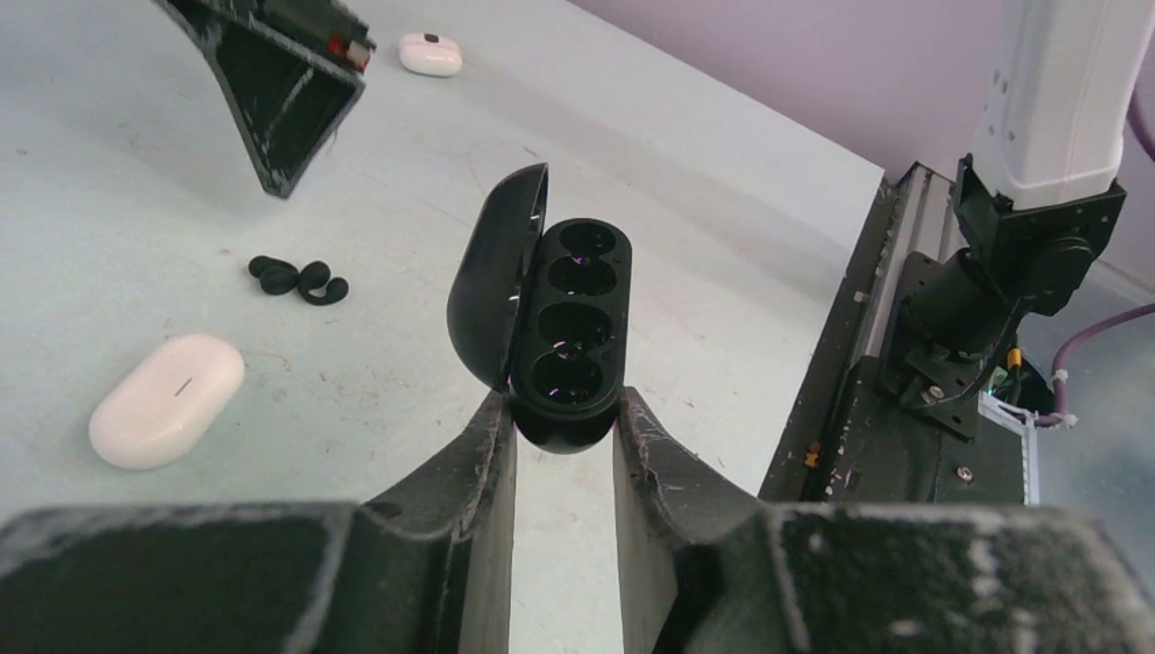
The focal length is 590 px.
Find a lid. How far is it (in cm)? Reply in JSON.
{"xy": [507, 232], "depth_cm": 12.6}
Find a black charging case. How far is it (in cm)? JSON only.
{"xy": [540, 296], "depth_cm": 13.3}
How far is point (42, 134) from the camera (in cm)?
35.0
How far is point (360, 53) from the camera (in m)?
0.273
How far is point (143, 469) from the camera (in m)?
0.243
